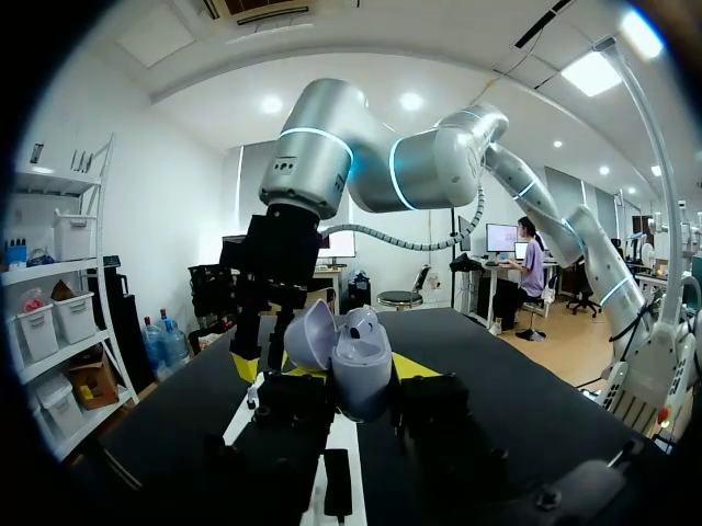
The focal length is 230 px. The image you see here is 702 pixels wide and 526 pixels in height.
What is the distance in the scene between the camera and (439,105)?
2.025 meters

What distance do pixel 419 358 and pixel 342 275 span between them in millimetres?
2513

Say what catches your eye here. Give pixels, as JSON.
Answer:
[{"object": "case", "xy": [357, 351]}]

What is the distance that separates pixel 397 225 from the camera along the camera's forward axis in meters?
2.945

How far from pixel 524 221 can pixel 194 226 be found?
3.619 meters

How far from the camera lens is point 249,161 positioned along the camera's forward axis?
274.5 cm

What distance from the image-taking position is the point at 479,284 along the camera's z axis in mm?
2489

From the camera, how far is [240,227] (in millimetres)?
2797

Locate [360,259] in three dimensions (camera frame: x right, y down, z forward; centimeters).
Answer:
(-1.9, -10.6, 292.7)

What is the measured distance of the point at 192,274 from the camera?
1678 mm

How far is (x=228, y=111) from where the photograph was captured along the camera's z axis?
5.771ft

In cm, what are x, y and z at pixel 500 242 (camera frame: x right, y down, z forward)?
(170.5, -30.5, 246.4)

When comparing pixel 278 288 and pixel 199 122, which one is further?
pixel 199 122

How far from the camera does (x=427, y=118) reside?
2341mm

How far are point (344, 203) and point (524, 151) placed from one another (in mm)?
3033

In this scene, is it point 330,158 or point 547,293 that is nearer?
point 330,158

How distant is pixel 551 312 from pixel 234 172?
4.899 metres

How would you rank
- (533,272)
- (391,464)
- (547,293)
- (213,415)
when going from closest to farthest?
1. (391,464)
2. (213,415)
3. (547,293)
4. (533,272)
